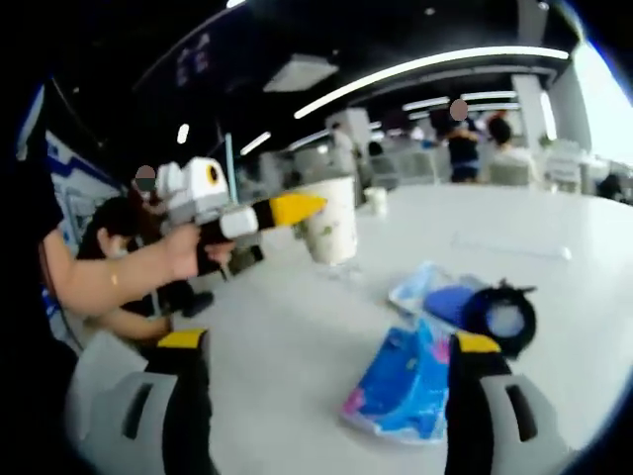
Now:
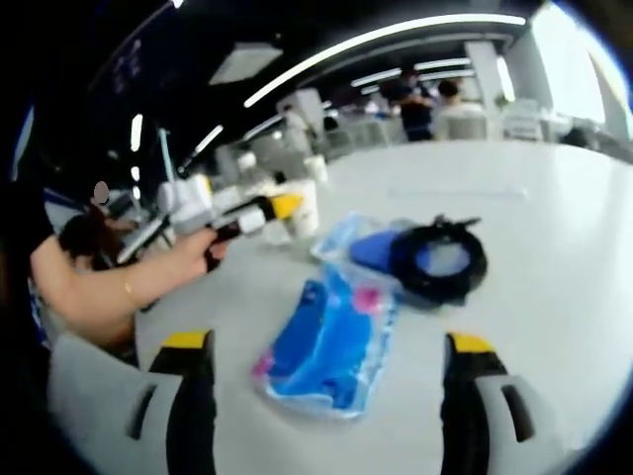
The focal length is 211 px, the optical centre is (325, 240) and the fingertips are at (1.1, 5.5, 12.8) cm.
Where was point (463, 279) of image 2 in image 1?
[517, 340]
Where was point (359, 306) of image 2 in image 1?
[438, 355]
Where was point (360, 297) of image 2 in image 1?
[439, 347]
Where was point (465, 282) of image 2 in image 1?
[518, 341]
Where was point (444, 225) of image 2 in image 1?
[507, 290]
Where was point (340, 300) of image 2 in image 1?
[428, 351]
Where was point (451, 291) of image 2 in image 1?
[510, 350]
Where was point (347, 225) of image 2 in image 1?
[422, 274]
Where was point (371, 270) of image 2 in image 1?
[445, 322]
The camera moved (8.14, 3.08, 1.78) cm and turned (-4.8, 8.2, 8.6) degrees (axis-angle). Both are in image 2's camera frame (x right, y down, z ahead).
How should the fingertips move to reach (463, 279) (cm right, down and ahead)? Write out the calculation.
Same point in image 1: (517, 340)
Lens distortion: too large to triangulate
Estimated depth ~ 15.0 cm
Right of the camera ~ 11.7 cm
Down from the camera ~ 3.3 cm
Offset = (right, down, depth) - fingertips = (11.7, 3.3, 15.0) - (1.1, 5.5, 12.8) = (10.6, -2.2, 2.2) cm
Would the fingertips close on that exact spot? no
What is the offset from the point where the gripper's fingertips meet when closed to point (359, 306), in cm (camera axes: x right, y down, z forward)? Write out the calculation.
Same point in image 1: (438, 355)
Lens distortion: too large to triangulate
Estimated depth ~ 19.0 cm
Right of the camera ~ 3.2 cm
Down from the camera ~ 6.2 cm
Offset = (right, down, depth) - fingertips = (3.2, 6.2, 19.0) - (1.1, 5.5, 12.8) = (2.1, 0.7, 6.2) cm
Would the fingertips close on that exact spot? no
